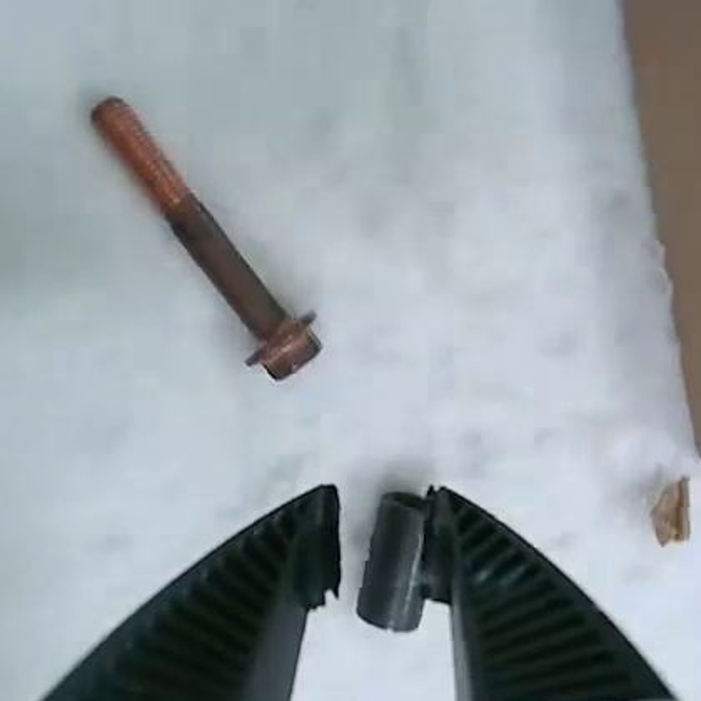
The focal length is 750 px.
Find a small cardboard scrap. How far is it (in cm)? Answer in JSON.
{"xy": [670, 508], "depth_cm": 23.2}
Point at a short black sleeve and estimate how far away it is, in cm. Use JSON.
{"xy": [396, 563], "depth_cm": 19.7}
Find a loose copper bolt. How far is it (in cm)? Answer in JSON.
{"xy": [202, 237], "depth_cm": 17.4}
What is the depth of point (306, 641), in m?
0.209
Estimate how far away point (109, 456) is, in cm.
18.7
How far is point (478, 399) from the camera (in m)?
0.211
